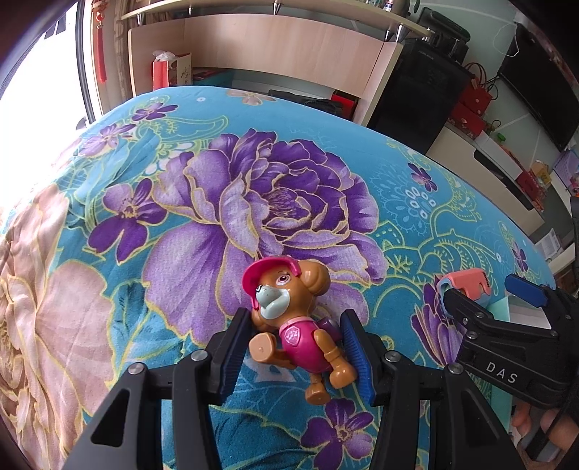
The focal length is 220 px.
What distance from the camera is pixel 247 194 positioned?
0.167 metres

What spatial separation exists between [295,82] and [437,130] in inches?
36.04

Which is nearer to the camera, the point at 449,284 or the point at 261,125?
the point at 449,284

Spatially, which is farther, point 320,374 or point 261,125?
point 261,125

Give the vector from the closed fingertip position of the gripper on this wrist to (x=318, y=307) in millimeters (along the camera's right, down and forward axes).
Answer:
(15, -2, 4)

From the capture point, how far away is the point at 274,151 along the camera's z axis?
0.663ft

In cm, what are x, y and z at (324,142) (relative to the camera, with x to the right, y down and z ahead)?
(3.4, -12.8, 22.8)

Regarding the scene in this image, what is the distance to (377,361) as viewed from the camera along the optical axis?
0.072 metres

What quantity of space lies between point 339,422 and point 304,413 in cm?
2.2

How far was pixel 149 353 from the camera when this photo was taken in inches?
3.81

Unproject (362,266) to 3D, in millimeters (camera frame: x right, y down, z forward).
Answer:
(50, 8, 156)

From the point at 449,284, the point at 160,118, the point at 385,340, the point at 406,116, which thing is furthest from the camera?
the point at 406,116

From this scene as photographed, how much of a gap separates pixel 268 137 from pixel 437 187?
0.216m

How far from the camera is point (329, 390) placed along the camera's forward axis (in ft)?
0.356

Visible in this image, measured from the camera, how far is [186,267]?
128mm

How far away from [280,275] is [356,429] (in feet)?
0.336

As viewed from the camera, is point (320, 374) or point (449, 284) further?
point (449, 284)

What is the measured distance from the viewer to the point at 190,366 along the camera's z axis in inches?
2.64

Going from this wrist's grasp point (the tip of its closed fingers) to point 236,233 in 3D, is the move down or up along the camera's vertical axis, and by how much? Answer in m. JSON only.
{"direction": "up", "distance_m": 0.050}

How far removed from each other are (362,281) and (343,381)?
81mm

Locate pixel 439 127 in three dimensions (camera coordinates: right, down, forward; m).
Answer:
(0.758, -0.667, 0.834)

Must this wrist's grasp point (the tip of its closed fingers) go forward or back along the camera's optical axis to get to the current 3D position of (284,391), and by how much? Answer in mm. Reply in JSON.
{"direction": "back", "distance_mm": 26}

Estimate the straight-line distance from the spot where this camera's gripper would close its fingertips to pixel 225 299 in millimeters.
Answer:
41

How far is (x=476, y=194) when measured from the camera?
0.270 metres

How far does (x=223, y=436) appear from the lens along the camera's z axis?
0.083 meters

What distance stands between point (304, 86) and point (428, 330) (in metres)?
1.508

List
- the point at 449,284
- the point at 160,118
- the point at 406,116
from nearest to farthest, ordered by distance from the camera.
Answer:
the point at 449,284 < the point at 160,118 < the point at 406,116
